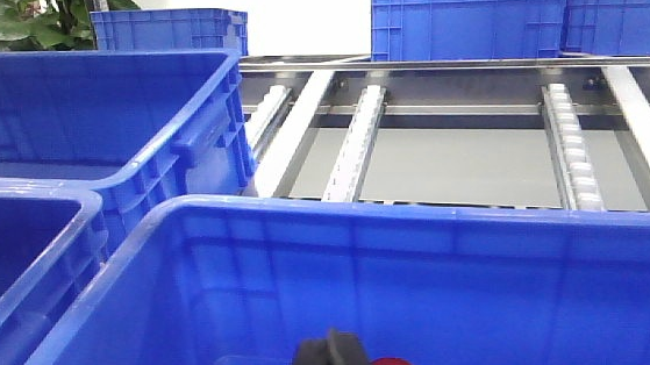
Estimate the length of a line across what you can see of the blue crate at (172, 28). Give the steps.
True span ≈ 49.1 cm
Opposite edges: (94, 27), (245, 32)
Span in pixels = √((245 − 94)² + (32 − 27)²) = 151 px
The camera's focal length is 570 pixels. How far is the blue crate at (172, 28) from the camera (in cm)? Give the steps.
Depth = focal length × true span / span in pixels = 570 × 49.1 / 151 = 185.3 cm
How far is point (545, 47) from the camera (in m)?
1.332
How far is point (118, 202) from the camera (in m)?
0.460
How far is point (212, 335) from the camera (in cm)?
48.1
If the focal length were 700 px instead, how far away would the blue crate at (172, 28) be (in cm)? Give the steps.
Depth = focal length × true span / span in pixels = 700 × 49.1 / 151 = 227.6 cm
